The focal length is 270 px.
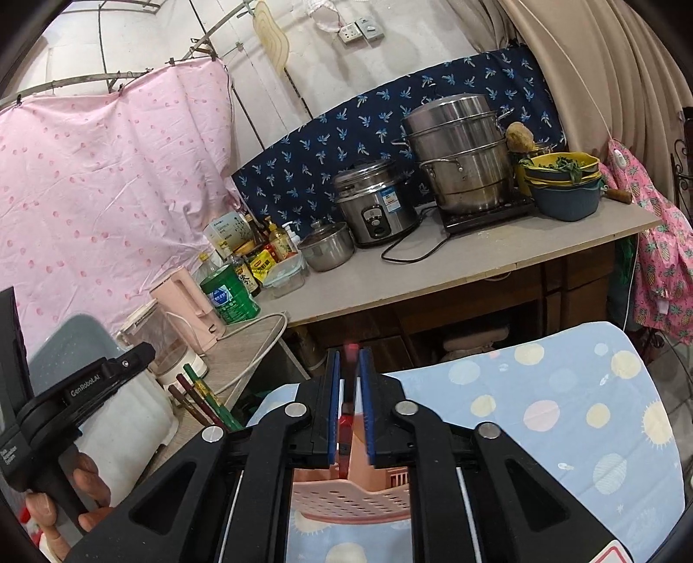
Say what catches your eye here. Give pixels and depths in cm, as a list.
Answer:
- light blue patterned cloth (542, 412): 24.0 cm
- red utensil (347, 425): 12.9 cm
- holder (347, 498): 18.4 cm

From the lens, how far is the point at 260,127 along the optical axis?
106.9 centimetres

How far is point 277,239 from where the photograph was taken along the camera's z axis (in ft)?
3.459

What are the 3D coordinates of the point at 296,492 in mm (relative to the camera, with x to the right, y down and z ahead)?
(-45, 178, 186)

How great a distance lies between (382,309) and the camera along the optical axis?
2.450 feet

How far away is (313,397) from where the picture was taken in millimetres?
87

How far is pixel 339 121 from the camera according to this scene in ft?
2.956

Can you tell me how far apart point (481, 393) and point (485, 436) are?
1.021 feet

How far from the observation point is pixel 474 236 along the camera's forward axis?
0.648 metres

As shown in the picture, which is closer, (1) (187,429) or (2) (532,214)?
(1) (187,429)

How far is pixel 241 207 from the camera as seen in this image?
3.981 ft

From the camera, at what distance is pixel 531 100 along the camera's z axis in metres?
0.601

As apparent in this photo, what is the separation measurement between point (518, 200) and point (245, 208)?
3.826ft

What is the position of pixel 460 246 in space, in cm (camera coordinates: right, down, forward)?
(28.7, -11.5, 63.9)

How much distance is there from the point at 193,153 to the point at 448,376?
1167 millimetres

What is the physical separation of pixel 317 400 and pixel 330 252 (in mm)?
797

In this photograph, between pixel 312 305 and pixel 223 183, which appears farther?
pixel 223 183
